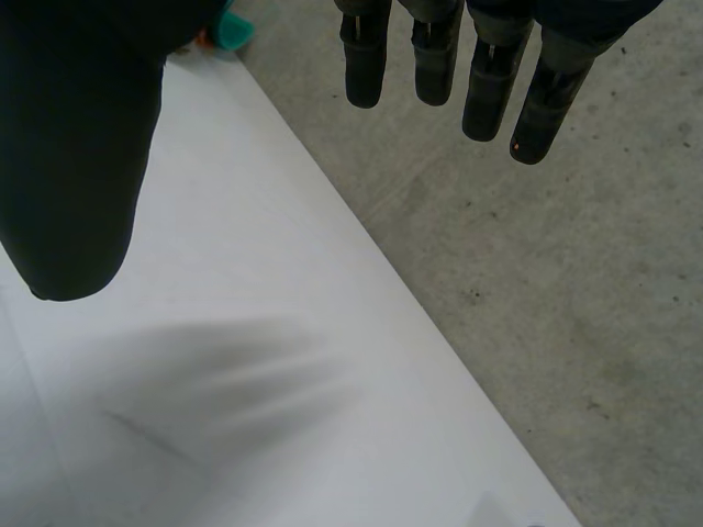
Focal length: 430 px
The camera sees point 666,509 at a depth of 0.508 m.
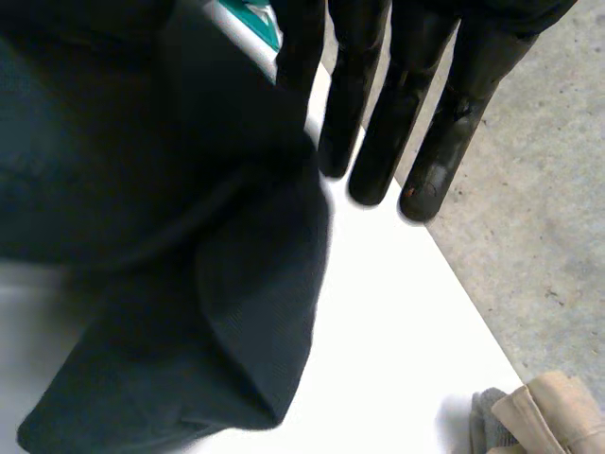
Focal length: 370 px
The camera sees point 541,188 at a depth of 0.553 m.
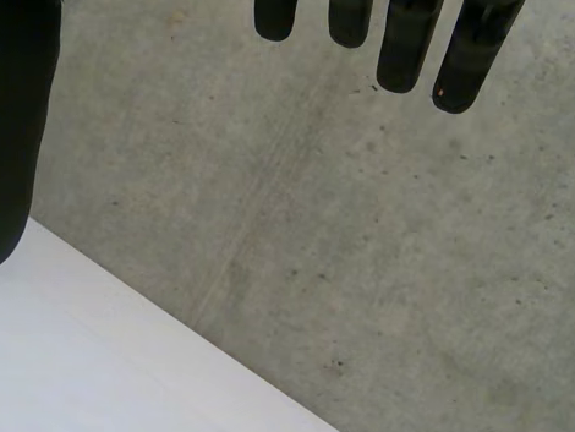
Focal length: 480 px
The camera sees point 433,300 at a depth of 0.625 m.
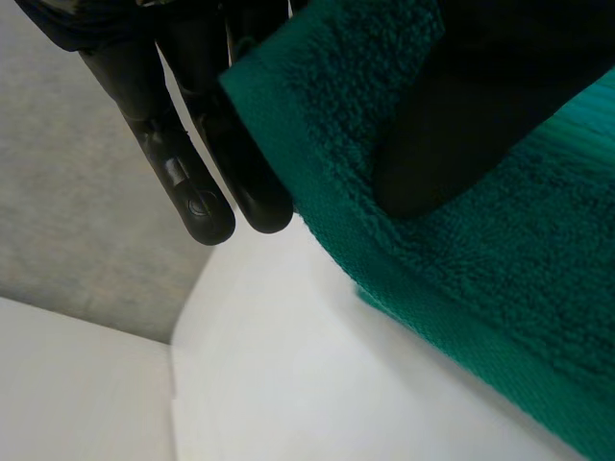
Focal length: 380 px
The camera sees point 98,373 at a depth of 0.483 m.
